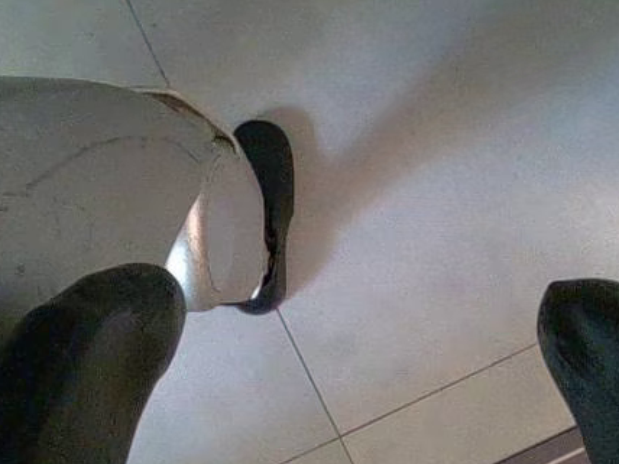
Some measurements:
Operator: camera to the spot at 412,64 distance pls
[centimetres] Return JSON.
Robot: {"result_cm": 58.5}
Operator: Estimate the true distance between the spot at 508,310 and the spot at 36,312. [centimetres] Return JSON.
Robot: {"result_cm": 61.9}
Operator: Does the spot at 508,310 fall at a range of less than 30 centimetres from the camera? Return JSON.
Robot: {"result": false}
